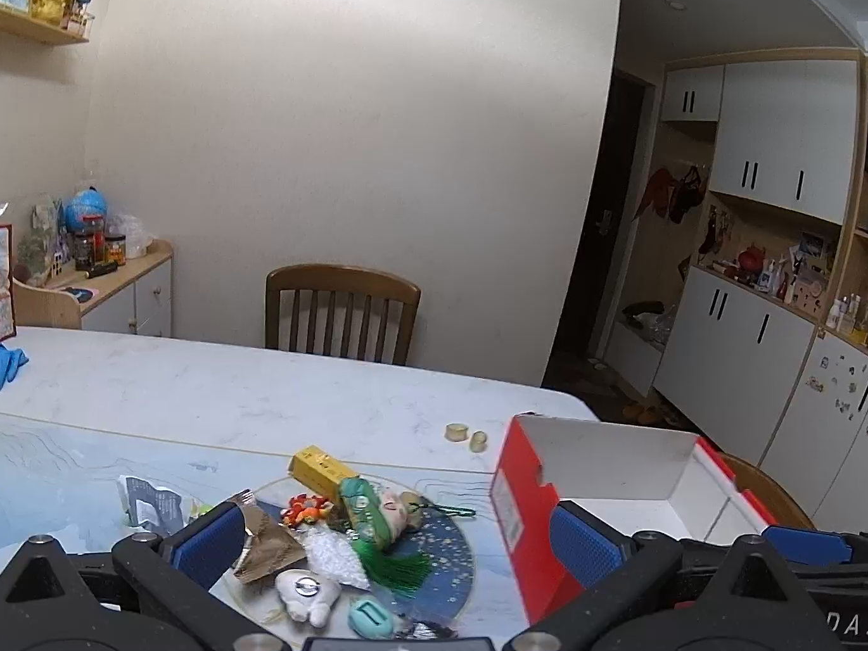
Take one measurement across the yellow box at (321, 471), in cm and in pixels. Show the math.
Real span ≈ 4.4 cm
Edges: (309, 489), (331, 457)
Span in the image = √((331 − 309)² + (489 − 457)²) = 39 px
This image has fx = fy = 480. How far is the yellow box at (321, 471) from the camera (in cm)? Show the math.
Distance from the camera = focal length × real span / span in the image = 480 × 4.4 / 39 = 54.2 cm
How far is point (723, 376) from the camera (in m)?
2.049
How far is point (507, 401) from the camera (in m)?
0.795
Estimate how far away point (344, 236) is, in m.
1.381
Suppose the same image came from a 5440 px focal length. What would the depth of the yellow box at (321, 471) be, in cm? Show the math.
Distance from the camera = focal length × real span / span in the image = 5440 × 4.4 / 39 = 613.7 cm
